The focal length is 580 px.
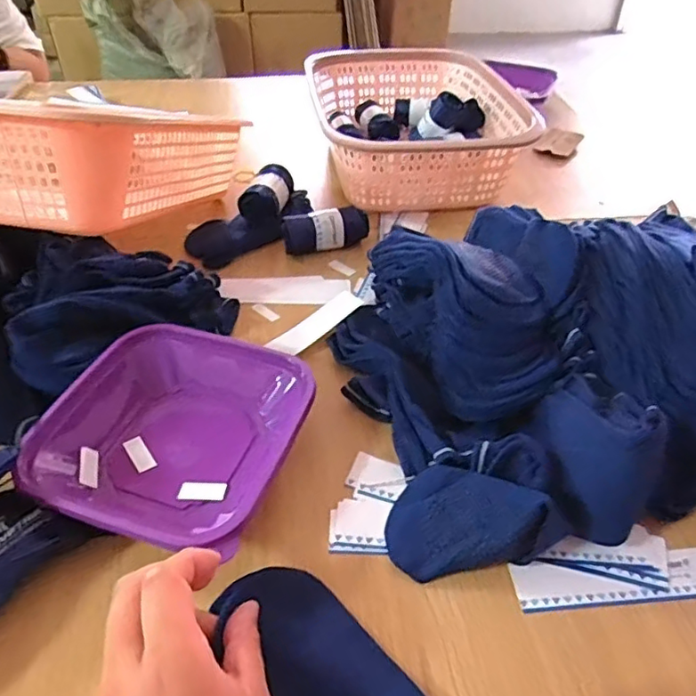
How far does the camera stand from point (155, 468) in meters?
0.46

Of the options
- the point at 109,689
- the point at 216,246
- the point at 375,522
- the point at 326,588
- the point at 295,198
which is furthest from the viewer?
the point at 295,198

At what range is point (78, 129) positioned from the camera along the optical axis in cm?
44.3

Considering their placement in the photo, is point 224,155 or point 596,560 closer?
point 596,560

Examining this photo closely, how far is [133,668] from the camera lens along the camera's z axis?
27.6cm

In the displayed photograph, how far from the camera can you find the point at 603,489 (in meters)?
0.38

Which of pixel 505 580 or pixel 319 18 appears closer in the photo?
pixel 505 580

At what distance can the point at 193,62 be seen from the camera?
234.8 cm

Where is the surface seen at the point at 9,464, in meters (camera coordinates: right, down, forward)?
(-0.234, 0.080, 0.400)

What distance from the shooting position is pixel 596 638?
36.4 centimetres

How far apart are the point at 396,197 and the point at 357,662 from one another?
0.53m

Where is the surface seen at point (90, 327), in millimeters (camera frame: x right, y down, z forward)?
(-228, -18, 513)

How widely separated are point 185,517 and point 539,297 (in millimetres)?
323

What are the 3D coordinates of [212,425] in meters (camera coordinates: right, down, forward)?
(-0.114, 0.065, 0.487)

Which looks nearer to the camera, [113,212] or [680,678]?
[680,678]

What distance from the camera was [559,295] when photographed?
18.30 inches

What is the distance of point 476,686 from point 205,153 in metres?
0.65

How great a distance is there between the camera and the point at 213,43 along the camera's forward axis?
2.42 meters

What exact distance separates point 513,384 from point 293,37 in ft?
8.63

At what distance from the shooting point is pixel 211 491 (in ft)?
1.43

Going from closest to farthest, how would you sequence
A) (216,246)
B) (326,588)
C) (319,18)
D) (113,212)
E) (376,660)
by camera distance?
(376,660) < (326,588) < (113,212) < (216,246) < (319,18)

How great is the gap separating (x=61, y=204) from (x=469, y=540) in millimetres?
410

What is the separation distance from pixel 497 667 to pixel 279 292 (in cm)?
40.2
